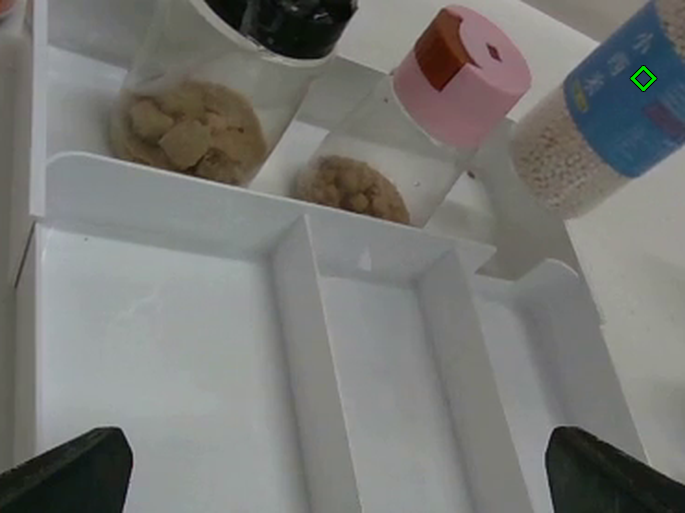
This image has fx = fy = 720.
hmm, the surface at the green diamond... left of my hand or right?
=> right
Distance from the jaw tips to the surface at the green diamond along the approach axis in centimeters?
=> 20.0
